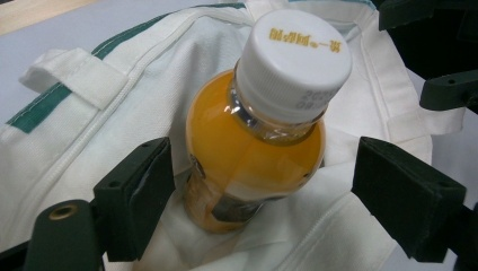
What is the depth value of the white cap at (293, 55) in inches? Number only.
2.5
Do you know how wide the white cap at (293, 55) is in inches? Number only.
1.1
